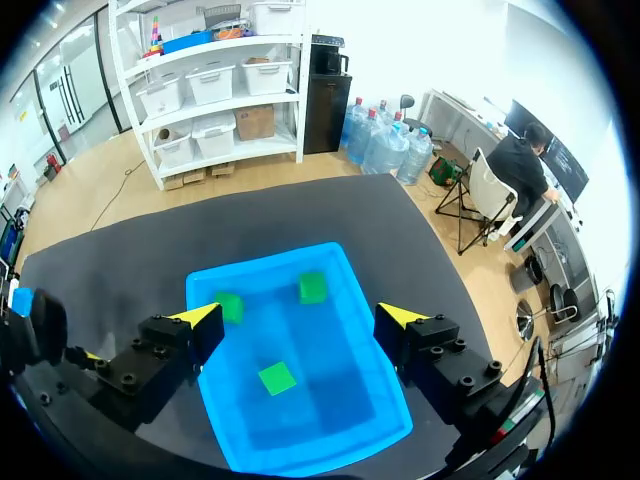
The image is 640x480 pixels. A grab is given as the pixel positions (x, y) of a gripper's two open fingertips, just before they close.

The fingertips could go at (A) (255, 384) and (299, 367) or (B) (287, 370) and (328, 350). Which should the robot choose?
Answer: A

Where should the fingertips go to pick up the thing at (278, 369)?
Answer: [[257, 387], [298, 367]]

